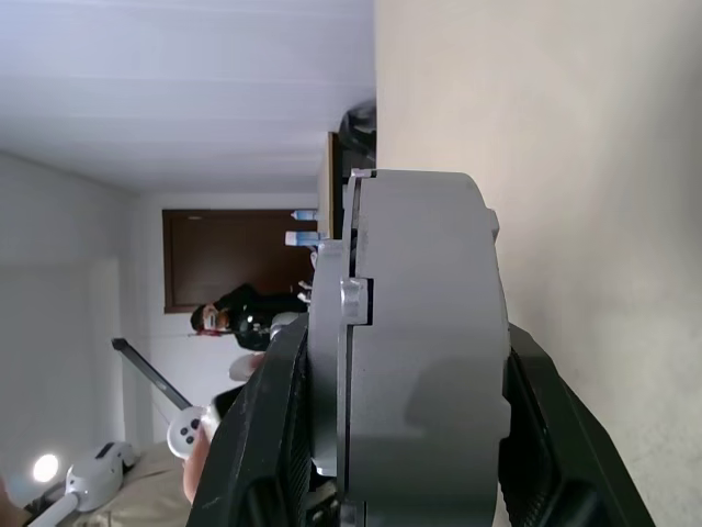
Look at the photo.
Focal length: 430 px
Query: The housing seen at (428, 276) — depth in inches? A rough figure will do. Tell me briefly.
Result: Along the camera's viewing axis, the housing seen at (428, 276) is 3 inches out.
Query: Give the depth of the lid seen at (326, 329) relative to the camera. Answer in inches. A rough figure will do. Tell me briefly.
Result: The camera is separated from the lid seen at (326, 329) by 3 inches.
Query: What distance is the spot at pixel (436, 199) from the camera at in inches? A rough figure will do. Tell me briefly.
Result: The depth of the spot at pixel (436, 199) is 3 inches.
